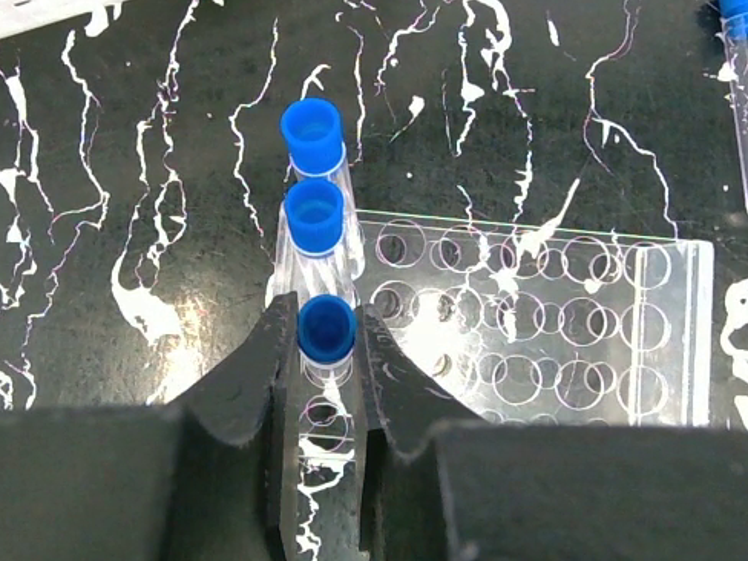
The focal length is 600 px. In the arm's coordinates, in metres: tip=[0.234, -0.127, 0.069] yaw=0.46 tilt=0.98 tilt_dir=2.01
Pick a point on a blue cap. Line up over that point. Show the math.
Blue cap: at (325, 324)
Where the gripper would land: (331, 319)
Gap right in the picture ≈ -0.002 m
Gap up in the picture ≈ -0.001 m
Picture right, in the arm's axes = (cos(yaw), sin(yaw)) = (cos(0.46), sin(0.46)) = (0.896, 0.444)
Picture up, in the arm's axes = (-sin(yaw), cos(yaw)) = (-0.444, 0.896)
Move = gap right · picture right + gap up · picture up = -0.002 · (0.896, 0.444) + (-0.001) · (-0.444, 0.896) = (-0.001, -0.002) m
Target = tip + move = (0.234, -0.127) + (-0.001, -0.002) = (0.233, -0.129) m
Length of the move = √((-0.001)² + (-0.002)²) = 0.002 m
Lined up to begin with (within 0.02 m)? 0.002 < 0.02, so yes
